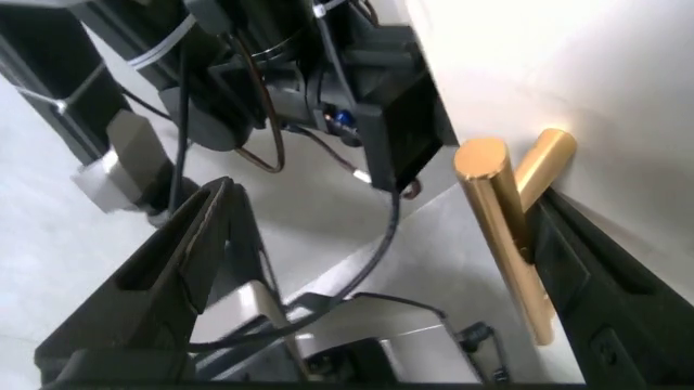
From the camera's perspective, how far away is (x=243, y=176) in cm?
86.9

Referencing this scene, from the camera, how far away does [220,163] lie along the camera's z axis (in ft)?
2.674

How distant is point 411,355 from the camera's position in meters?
0.659

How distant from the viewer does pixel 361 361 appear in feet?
2.160

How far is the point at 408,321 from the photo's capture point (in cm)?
70.5

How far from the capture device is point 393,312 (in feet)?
2.383

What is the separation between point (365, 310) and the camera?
74.3cm
